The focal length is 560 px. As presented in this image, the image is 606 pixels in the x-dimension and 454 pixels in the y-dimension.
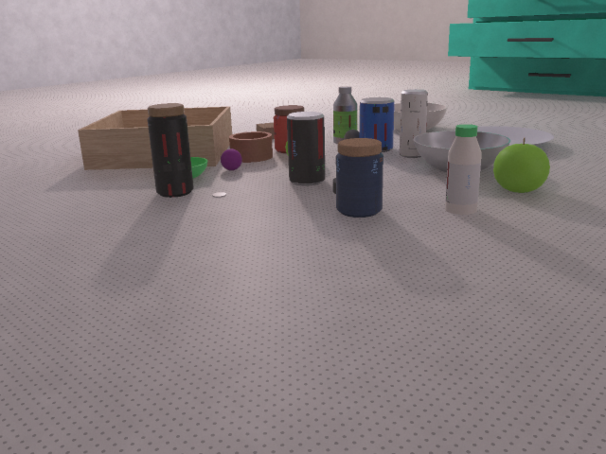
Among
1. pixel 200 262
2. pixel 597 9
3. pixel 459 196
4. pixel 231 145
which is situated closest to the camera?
pixel 200 262

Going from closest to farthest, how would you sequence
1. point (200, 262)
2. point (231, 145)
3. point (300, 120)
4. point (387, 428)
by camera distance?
point (387, 428)
point (200, 262)
point (300, 120)
point (231, 145)

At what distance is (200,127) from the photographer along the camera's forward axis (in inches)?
44.63

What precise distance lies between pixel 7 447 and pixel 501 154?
30.91 inches

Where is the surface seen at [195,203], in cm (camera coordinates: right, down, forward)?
(-17.7, -3.8, 92.3)

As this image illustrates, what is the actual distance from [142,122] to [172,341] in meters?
0.985

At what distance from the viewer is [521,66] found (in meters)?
2.021

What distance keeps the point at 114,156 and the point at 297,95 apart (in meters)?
1.185

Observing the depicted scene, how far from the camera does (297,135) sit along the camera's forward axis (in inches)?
38.21

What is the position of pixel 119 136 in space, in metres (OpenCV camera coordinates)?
(-0.375, -0.185, 1.142)

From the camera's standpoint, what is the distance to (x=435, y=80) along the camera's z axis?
2511mm

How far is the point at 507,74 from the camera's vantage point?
6.757 ft

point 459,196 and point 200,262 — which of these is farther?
point 459,196

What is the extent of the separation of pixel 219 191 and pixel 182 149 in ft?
0.325

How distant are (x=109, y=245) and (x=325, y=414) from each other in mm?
453

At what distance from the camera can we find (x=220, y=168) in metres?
1.140

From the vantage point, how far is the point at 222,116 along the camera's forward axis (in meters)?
1.267

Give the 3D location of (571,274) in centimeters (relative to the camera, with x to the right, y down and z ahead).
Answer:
(29.7, 5.3, 63.4)

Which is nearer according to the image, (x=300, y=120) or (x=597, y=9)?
(x=300, y=120)

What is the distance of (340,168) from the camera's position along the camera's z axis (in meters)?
0.819

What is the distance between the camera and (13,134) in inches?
62.96

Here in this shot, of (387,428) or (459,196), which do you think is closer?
(387,428)

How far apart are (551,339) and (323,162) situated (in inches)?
22.33
